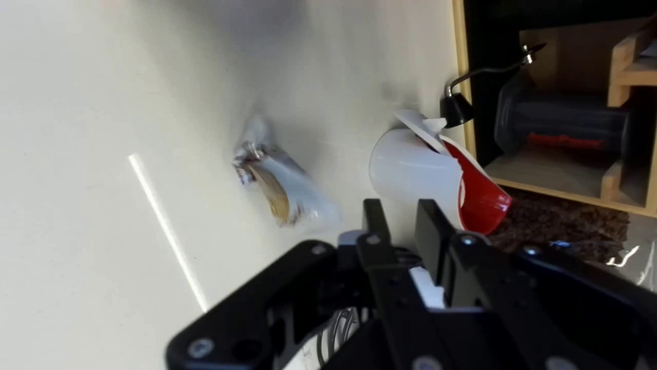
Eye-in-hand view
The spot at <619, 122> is 15.1 centimetres above the work surface.
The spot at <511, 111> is 4.7 centimetres above the work surface.
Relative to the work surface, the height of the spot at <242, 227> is 0.0 centimetres.
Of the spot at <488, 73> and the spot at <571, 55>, the spot at <488, 73> is lower.
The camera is 26.0 centimetres above the work surface.
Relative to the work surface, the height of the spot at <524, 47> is 4.0 centimetres.
